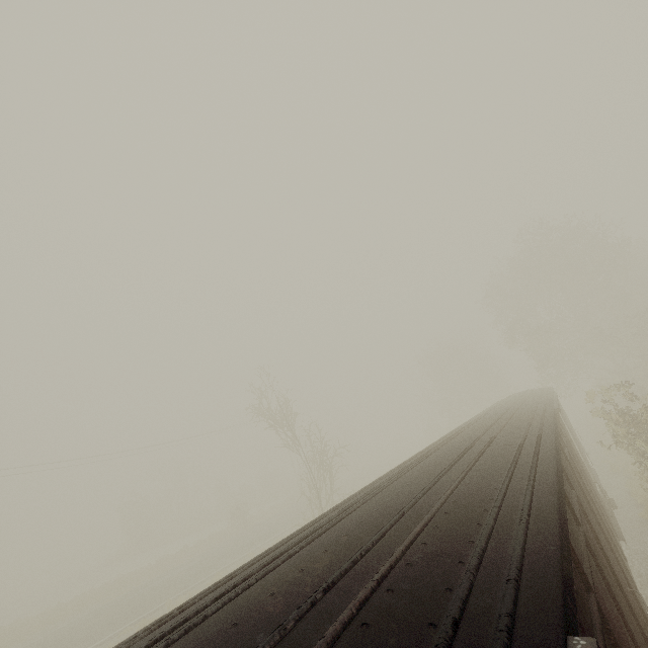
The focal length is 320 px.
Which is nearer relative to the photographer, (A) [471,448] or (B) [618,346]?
(A) [471,448]

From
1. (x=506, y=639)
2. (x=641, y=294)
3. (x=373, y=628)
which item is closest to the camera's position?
(x=506, y=639)

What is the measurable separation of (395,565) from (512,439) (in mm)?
4809

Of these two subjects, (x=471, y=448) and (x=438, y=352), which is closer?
(x=471, y=448)

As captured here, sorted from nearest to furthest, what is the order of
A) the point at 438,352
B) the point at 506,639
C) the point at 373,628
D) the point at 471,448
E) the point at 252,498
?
the point at 506,639
the point at 373,628
the point at 471,448
the point at 438,352
the point at 252,498

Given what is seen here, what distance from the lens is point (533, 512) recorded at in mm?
2883

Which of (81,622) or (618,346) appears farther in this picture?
(618,346)

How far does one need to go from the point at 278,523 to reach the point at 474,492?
31.9 metres

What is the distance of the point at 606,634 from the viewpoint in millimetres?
2523

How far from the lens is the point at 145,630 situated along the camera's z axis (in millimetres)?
2826

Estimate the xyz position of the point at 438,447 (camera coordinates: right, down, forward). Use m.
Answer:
(2.52, 2.70, 7.11)

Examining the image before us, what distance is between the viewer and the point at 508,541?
8.04 ft

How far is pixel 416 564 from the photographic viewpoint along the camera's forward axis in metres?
2.30

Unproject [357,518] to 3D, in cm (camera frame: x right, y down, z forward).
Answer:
(37, 214, 355)

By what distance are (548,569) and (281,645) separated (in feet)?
5.50

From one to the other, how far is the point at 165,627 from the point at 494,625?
249 centimetres

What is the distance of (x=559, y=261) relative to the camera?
2947 cm

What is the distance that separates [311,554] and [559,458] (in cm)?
409
